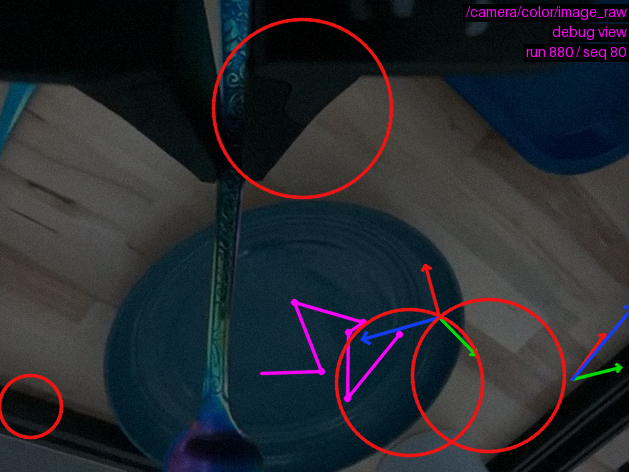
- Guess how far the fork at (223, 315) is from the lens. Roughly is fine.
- about 10 centimeters
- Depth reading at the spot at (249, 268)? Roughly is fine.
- about 28 centimeters
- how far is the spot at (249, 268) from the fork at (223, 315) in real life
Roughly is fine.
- about 18 centimeters
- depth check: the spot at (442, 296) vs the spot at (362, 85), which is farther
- the spot at (442, 296)
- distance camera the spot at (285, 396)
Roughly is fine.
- about 34 centimeters
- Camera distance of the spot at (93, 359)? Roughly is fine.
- about 28 centimeters
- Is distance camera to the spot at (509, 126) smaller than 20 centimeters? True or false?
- false
